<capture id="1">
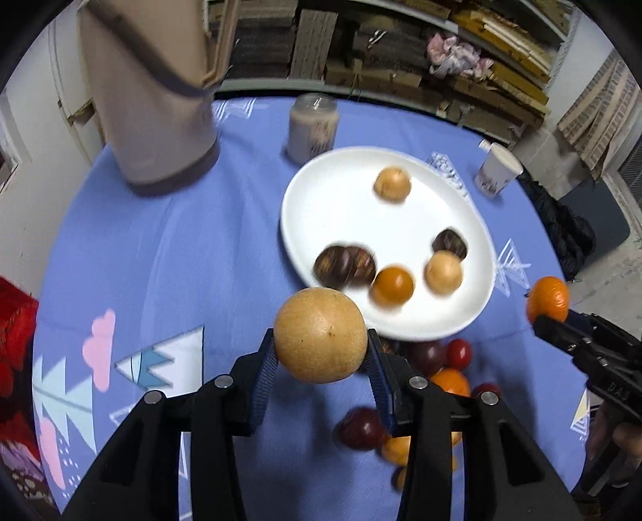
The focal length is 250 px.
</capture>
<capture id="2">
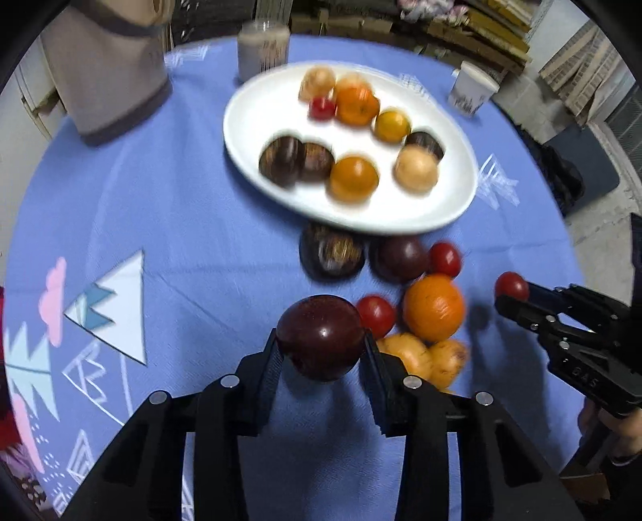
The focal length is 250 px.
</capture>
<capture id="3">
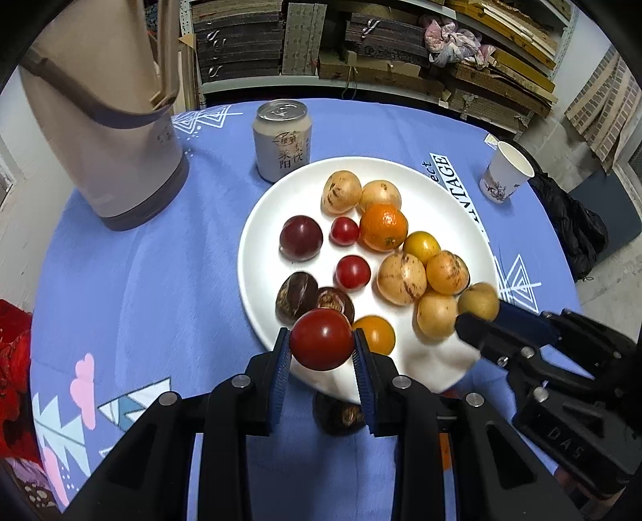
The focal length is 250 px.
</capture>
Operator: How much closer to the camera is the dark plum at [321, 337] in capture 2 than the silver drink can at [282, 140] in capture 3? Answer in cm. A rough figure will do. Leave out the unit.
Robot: 12
